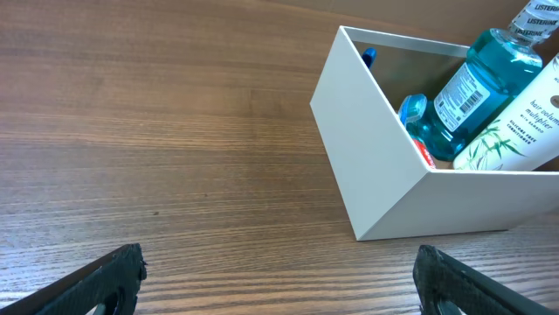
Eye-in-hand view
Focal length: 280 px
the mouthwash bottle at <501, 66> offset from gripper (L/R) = Right 21 centimeters
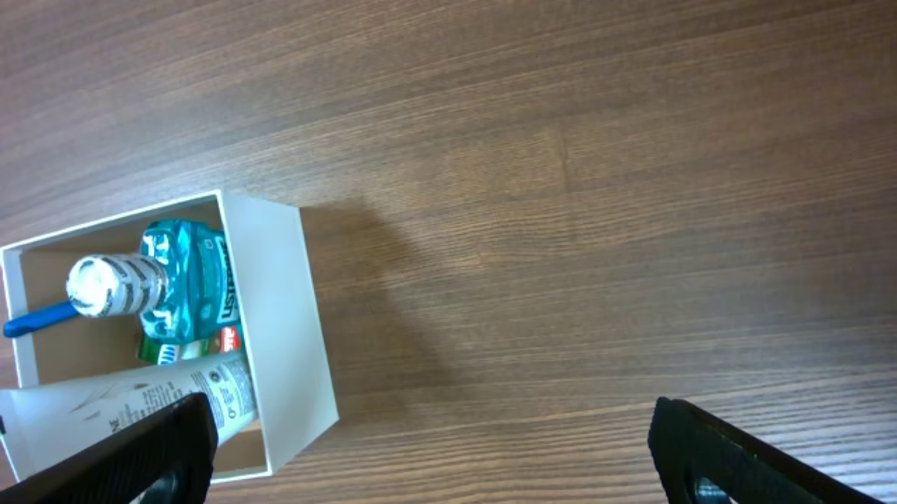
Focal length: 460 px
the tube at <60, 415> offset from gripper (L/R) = Left 17 centimeters
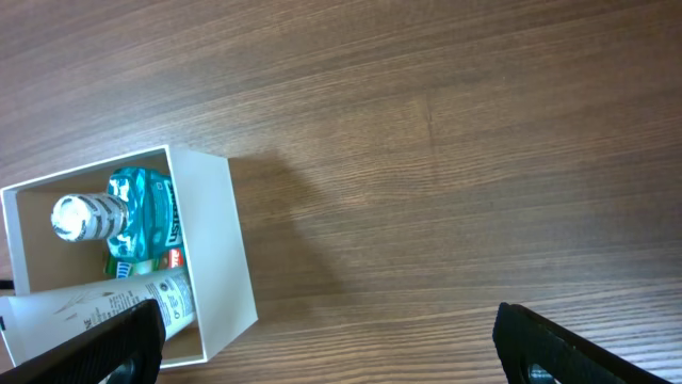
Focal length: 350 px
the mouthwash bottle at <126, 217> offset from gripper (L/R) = Left 16 centimeters
